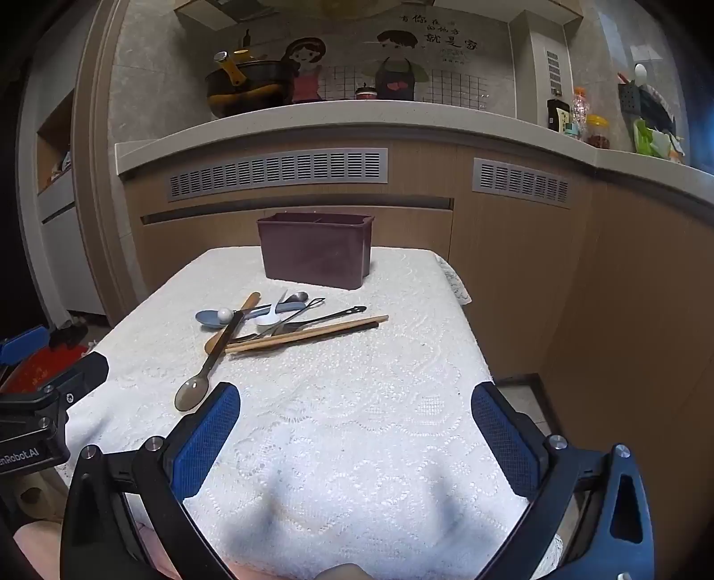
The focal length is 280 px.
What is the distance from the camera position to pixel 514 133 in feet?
1.427

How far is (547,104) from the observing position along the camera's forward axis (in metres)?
0.635

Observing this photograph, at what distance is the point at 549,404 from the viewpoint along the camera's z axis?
27.81 inches

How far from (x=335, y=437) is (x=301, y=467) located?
39 mm

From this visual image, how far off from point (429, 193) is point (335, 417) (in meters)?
0.508

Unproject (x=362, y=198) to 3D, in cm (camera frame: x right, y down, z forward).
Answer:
(1.6, -23.1, 57.7)

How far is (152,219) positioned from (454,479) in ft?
2.962

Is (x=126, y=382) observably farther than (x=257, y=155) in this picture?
No

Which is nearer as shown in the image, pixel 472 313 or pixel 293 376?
pixel 293 376

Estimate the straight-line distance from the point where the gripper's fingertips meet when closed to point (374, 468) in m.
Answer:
0.102

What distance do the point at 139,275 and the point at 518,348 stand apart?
124.5 cm

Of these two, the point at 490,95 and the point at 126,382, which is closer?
the point at 126,382

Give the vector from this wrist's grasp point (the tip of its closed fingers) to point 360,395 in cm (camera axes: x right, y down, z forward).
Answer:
(0.4, 5.0, 11.7)

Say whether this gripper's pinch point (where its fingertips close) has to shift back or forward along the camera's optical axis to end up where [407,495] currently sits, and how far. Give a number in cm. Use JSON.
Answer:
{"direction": "forward", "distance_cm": 2.9}

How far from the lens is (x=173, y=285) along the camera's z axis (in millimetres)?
453

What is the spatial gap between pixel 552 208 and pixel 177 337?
81.5 centimetres

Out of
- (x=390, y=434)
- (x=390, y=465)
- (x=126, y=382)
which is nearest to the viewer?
(x=390, y=465)

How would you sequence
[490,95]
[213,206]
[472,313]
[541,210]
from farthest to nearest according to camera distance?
[490,95]
[472,313]
[213,206]
[541,210]

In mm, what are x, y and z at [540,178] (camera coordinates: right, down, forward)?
(441, -297, 495)

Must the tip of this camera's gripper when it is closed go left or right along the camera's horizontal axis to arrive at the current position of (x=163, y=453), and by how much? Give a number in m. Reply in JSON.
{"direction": "left", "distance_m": 0.059}

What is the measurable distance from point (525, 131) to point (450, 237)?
0.320 meters

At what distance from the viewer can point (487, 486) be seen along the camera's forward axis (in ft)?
0.506

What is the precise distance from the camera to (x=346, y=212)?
593 mm

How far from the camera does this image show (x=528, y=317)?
679 millimetres

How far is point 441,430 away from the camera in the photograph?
207 millimetres

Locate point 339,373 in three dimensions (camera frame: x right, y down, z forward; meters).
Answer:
(-0.016, 0.071, 0.273)

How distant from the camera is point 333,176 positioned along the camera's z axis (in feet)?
1.820
